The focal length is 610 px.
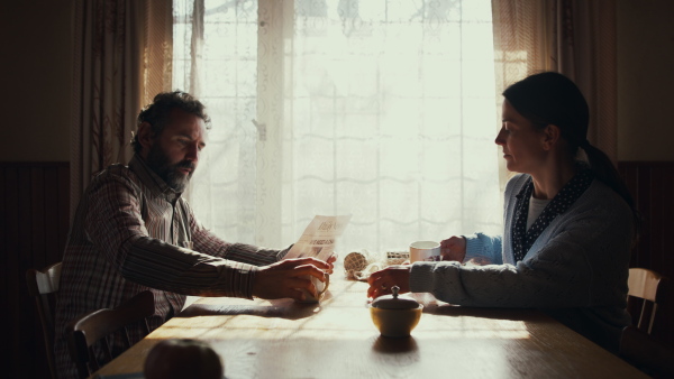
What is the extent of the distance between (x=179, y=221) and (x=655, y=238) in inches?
101

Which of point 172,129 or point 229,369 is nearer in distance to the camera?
point 229,369

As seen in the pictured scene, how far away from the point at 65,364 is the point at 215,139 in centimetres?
160

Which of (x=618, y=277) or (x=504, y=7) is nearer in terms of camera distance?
(x=618, y=277)

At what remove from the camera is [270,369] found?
3.69 ft

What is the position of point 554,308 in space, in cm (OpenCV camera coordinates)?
(59, 33, 167)

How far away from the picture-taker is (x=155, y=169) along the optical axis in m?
2.20

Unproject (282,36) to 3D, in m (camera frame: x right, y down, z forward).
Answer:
(-0.29, -0.80, 3.22)

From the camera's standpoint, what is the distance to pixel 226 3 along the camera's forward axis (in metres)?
3.25

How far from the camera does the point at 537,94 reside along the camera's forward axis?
76.1 inches

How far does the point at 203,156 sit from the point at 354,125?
0.81 m

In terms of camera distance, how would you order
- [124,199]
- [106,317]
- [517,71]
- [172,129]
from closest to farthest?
[106,317]
[124,199]
[172,129]
[517,71]

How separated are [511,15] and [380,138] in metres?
0.94

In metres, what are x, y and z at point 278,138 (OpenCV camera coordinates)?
(-0.31, -0.27, 3.20)

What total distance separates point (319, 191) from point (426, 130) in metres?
0.65

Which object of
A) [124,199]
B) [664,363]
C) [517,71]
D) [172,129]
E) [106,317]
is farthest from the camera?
[517,71]

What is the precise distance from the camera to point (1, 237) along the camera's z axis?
3.34 meters

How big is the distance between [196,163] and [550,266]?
1312mm

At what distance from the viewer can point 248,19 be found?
3.24 meters

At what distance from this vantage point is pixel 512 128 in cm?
201

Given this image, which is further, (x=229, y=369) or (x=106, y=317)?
(x=106, y=317)

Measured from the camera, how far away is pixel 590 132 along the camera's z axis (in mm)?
3209

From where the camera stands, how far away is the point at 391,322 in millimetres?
1331
